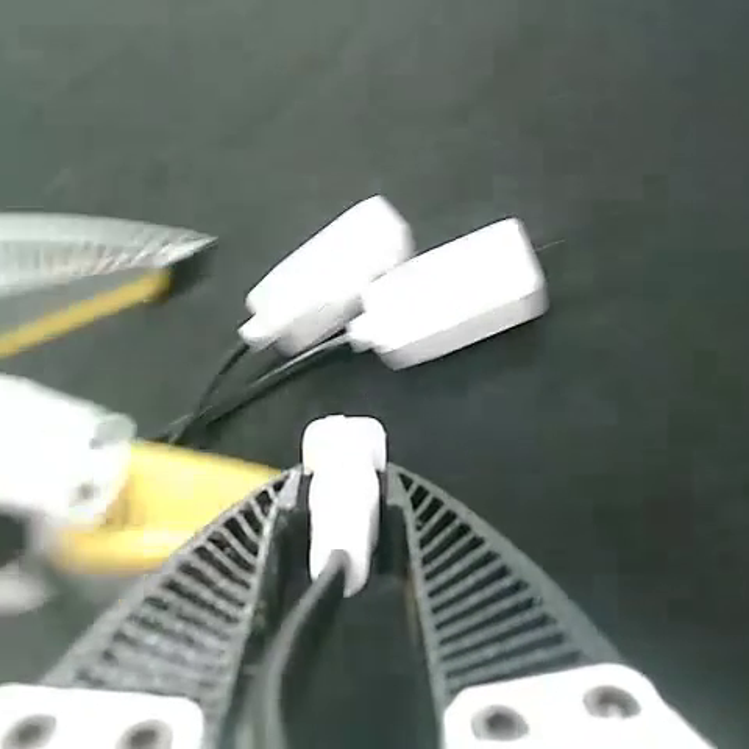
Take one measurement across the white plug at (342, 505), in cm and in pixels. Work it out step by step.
True size ≈ 1.2 cm
Edges: (308, 505), (381, 505)
Size in the image = 381 - 308 = 73 px
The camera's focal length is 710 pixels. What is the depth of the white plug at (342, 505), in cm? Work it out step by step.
Depth = focal length * true size / size in the image = 710 * 1.2 / 73 = 11.7 cm
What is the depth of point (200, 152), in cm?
30.1
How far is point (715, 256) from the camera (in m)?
0.223
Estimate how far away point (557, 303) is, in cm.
23.0
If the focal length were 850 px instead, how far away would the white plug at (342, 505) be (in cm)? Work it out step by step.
Depth = focal length * true size / size in the image = 850 * 1.2 / 73 = 14.0 cm
